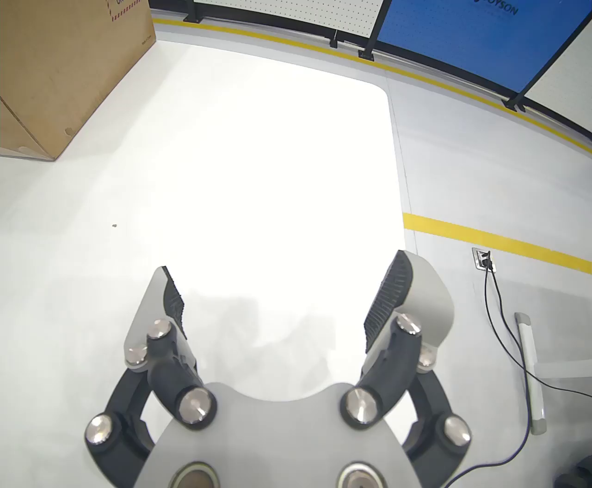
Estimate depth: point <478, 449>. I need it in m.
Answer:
0.695 metres
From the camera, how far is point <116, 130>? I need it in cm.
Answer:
26.2 centimetres
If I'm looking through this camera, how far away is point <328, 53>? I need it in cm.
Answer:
175.7 centimetres
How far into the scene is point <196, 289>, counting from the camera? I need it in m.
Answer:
0.201 metres
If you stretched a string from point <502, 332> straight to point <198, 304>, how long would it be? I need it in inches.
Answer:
50.2 inches
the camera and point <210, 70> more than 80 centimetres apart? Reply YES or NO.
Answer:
NO
